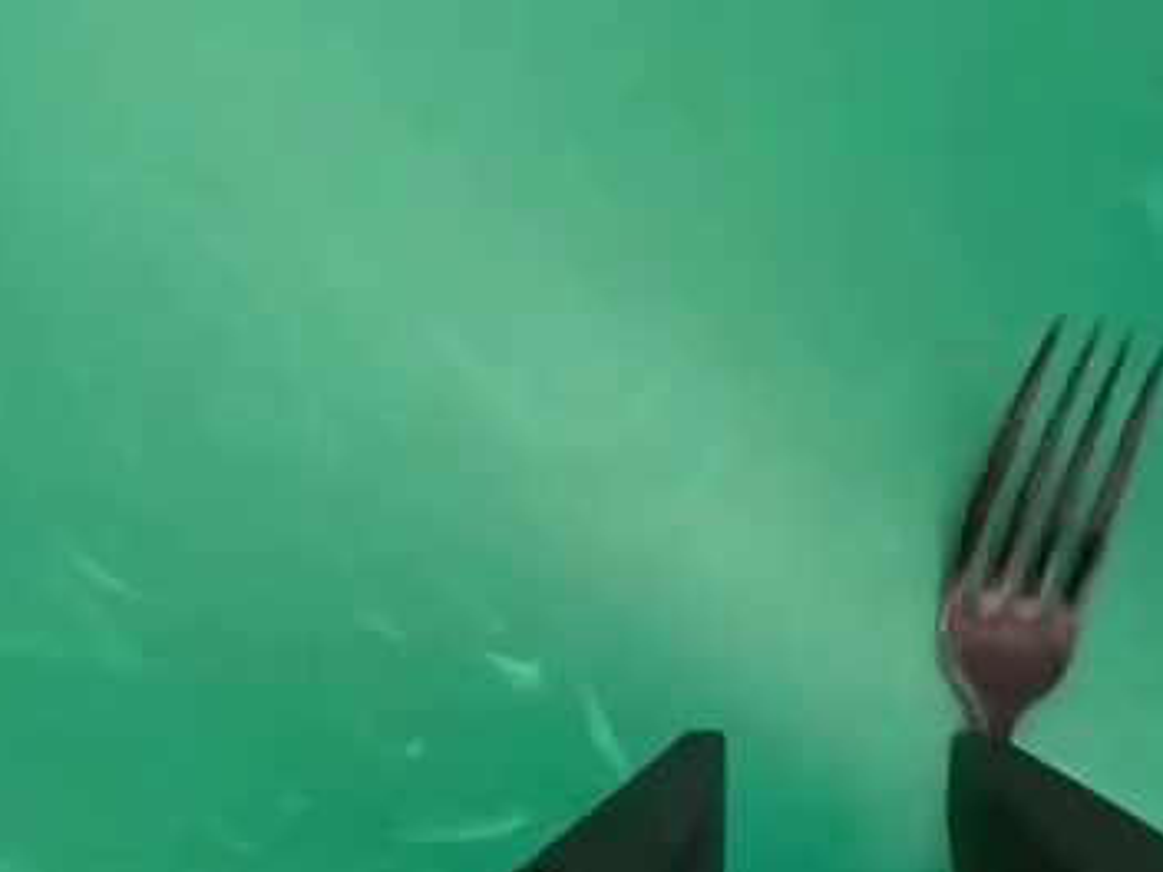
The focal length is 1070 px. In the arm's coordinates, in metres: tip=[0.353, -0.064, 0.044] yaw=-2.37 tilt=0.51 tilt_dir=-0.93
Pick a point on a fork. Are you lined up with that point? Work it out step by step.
Fork: pixel (1022, 576)
Where the gripper would land: (791, 769)
Offset right in the image ~ 0.034 m
Offset up in the image ~ 0.028 m
Image right, in the arm's axes = (cos(yaw), sin(yaw)) = (cos(-2.37), sin(-2.37)) = (-0.717, -0.697)
Image up, in the arm's axes = (-sin(yaw), cos(yaw)) = (0.697, -0.717)
Move = offset right * image right + offset up * image up = 0.034 * (-0.717, -0.697) + 0.028 * (0.697, -0.717) = (-0.005, -0.044) m
Target = tip + move = (0.353, -0.064) + (-0.005, -0.044) = (0.348, -0.108) m
Distance to move = sqrt((-0.005)**2 + (-0.044)**2) = 0.044 m
Lined up (within 0.02 m)? 0.044 >= 0.02, so no
